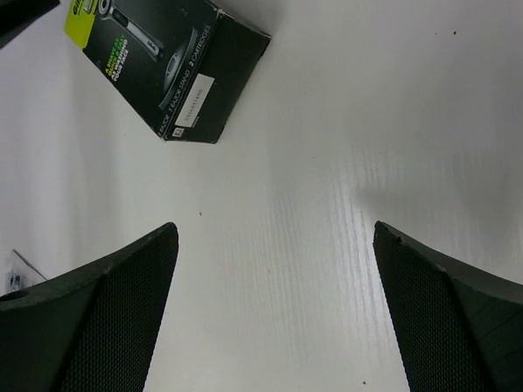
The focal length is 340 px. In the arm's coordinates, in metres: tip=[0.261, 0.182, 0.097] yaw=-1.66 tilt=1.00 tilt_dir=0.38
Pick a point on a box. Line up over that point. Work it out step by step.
Box: at (179, 59)
Where the gripper would land: (351, 212)
Offset right in the image ≈ -0.097 m
Offset up in the image ≈ 0.102 m
Image right, in the arm's axes = (cos(yaw), sin(yaw)) = (cos(-1.66), sin(-1.66)) = (-0.089, -0.996)
Image up, in the arm's axes = (-sin(yaw), cos(yaw)) = (0.996, -0.089)
Move = offset right * image right + offset up * image up = -0.097 * (-0.089, -0.996) + 0.102 * (0.996, -0.089) = (0.110, 0.088) m
Goal = tip + move = (0.261, 0.182) + (0.110, 0.088) = (0.371, 0.270) m
Length of the move = sqrt(0.110^2 + 0.088^2) = 0.141 m
Lined up before the move (within 0.02 m)? 0.141 >= 0.02, so no
